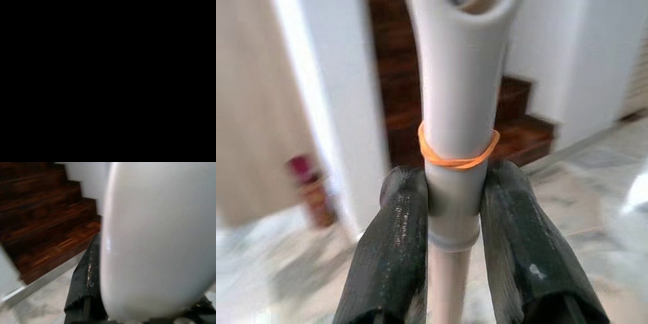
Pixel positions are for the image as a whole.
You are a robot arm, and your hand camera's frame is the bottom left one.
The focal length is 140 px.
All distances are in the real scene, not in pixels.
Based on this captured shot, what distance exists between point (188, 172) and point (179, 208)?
1.3 centimetres

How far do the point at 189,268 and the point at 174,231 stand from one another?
0.016 metres

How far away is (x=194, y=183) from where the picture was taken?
0.049 m

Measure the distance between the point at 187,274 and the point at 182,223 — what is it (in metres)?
0.021

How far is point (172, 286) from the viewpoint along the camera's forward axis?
0.184ft

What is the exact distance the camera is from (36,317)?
2.787 ft

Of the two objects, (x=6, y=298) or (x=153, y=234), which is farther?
(x=6, y=298)

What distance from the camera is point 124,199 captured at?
2.25 inches

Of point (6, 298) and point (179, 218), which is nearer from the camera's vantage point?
point (179, 218)

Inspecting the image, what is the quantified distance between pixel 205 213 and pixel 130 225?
0.088ft

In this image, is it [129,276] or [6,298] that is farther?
[6,298]

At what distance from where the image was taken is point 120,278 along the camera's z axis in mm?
58

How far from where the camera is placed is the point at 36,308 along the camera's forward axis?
2.934 ft

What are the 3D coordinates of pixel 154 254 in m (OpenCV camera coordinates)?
(0.019, 0.005, 0.055)

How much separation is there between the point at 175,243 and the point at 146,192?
0.023 m

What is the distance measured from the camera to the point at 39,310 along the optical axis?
0.880m

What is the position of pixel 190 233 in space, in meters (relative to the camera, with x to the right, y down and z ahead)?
(0.031, -0.003, 0.051)

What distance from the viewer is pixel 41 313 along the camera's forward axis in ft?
2.840

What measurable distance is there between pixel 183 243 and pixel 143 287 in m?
0.024

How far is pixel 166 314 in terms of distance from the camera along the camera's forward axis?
0.058 metres

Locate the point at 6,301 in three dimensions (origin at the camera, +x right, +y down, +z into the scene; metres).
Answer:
(-0.638, 0.372, 0.869)
